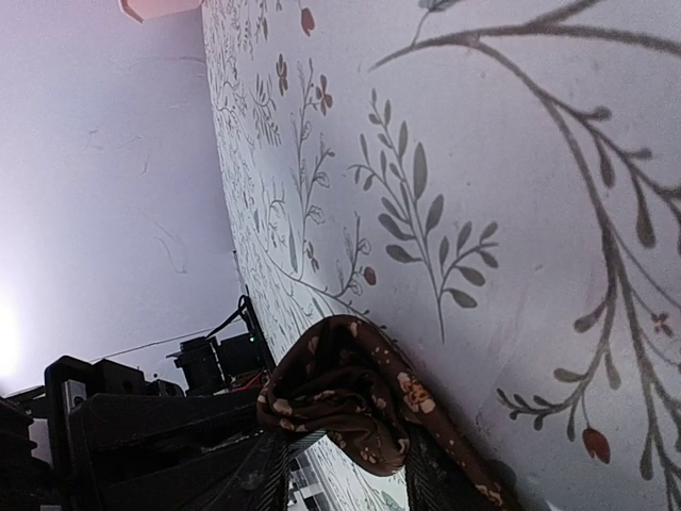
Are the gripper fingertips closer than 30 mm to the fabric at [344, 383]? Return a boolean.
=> true
